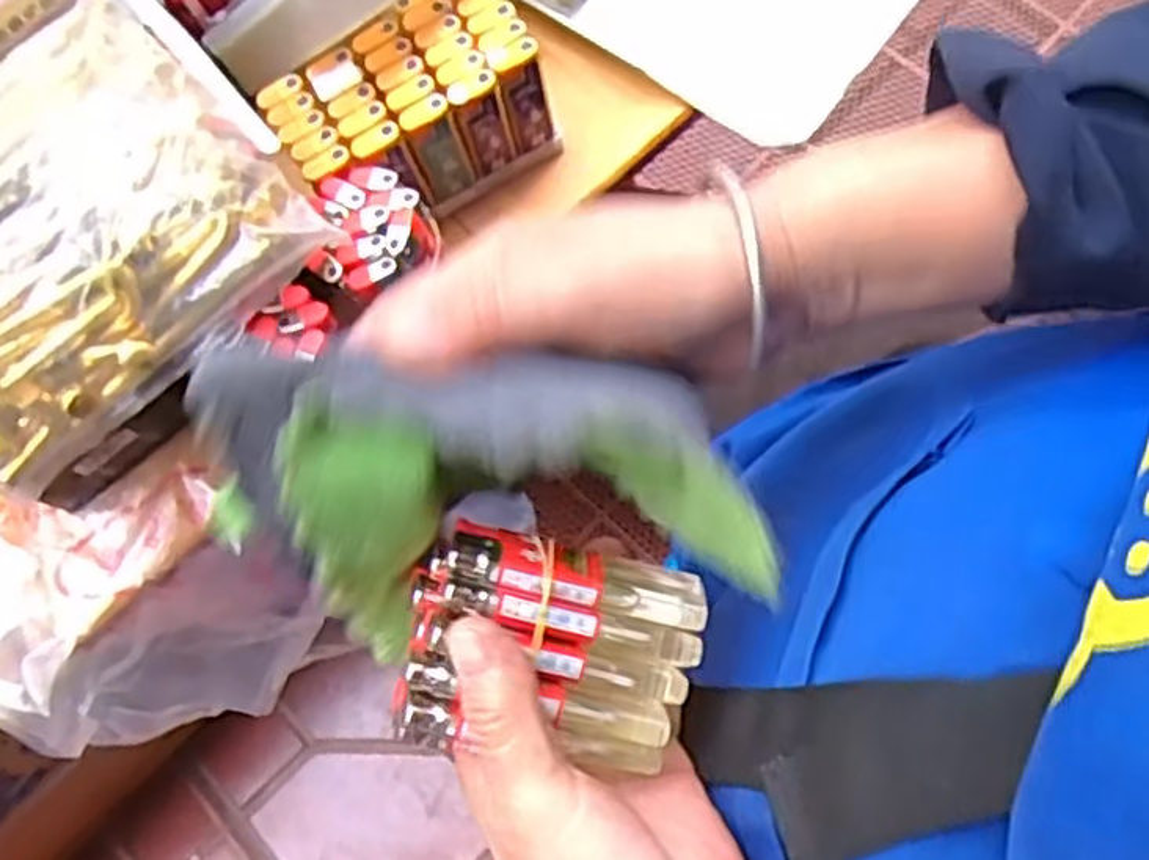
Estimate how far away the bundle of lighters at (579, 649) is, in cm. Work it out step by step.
Endpoints: (414, 602), (700, 663)
True size ~ 8.6 cm
Size in the image = sqrt((700 - 414)**2 + (663 - 602)**2) = 292 px
Focal length ~ 1040 px
Distance from the camera = focal length * true size / size in the image = 1040 * 8.6 / 292 = 30.6 cm
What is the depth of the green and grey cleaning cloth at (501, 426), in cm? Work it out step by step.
Endpoints: (214, 516), (774, 539)
True size ~ 15.6 cm
Size in the image = sqrt((774 - 214)**2 + (539 - 516)**2) = 560 px
Distance from the camera = focal length * true size / size in the image = 1040 * 15.6 / 560 = 29.0 cm
